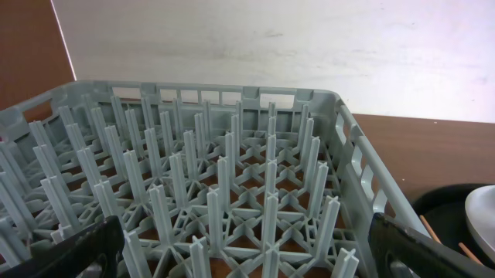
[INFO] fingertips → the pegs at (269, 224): 0.150 metres
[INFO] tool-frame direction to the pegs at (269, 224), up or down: down
